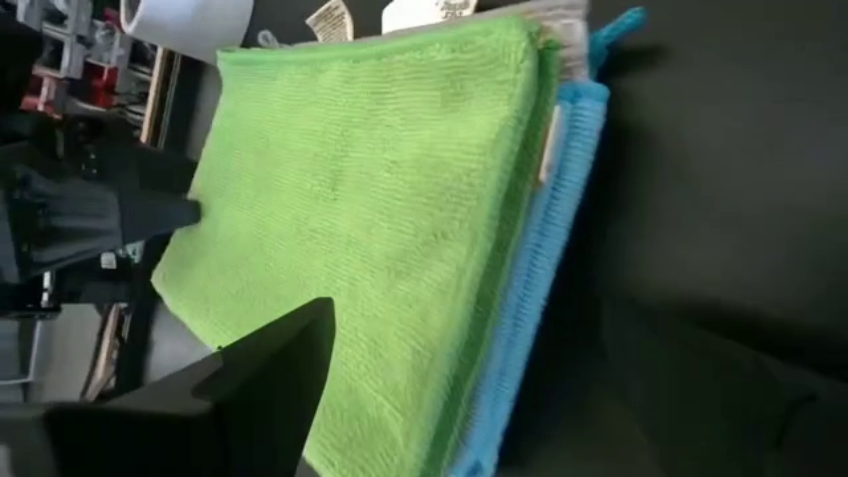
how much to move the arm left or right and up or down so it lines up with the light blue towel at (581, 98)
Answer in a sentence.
Slide 1.3 inches to the right and 2.0 inches up.
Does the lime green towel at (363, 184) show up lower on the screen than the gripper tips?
No.
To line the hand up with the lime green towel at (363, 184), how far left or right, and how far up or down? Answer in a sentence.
Go 1.3 inches to the left and 0.8 inches up.
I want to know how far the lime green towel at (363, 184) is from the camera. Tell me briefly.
Approximately 6.2 inches.
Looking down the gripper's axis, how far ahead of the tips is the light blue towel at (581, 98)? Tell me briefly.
Roughly 1.3 inches.
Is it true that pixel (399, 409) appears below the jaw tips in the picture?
Yes.
